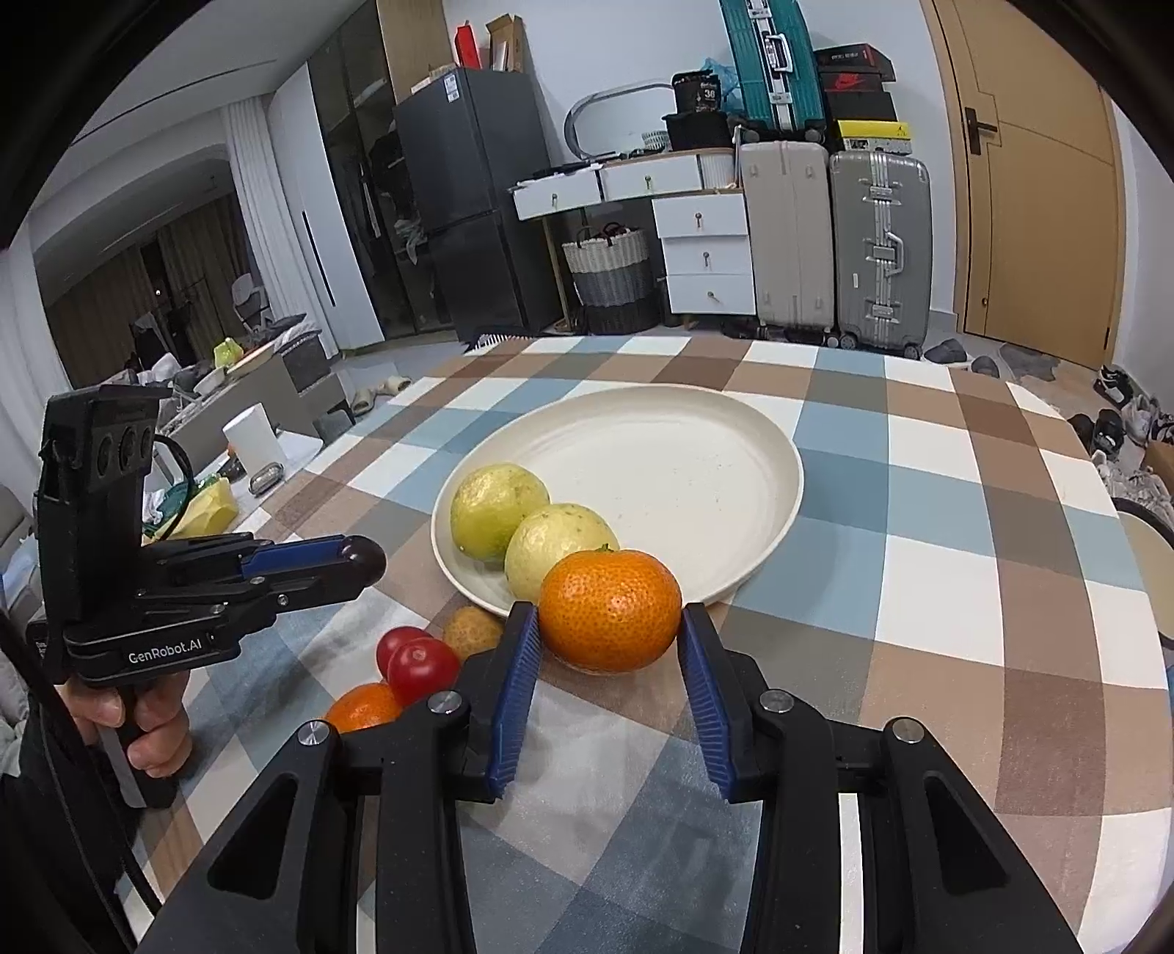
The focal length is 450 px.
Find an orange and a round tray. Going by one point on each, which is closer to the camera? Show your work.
Orange: pixel (609, 610), depth: about 10.4 cm
Round tray: pixel (695, 478), depth: about 25.0 cm
Comparison: 10.4 < 25.0
Closer: orange
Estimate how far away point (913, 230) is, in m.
0.954
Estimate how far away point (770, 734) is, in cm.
7.0
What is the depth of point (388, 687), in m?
0.146
